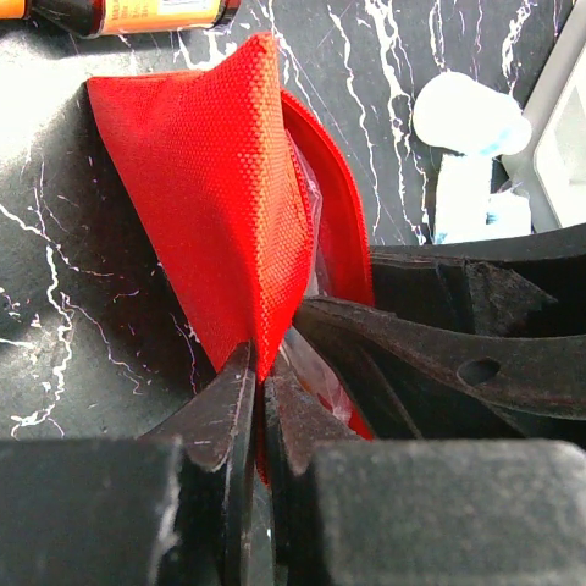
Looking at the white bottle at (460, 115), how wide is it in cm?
4.3 centimeters.
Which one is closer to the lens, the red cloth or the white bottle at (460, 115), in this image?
The red cloth.
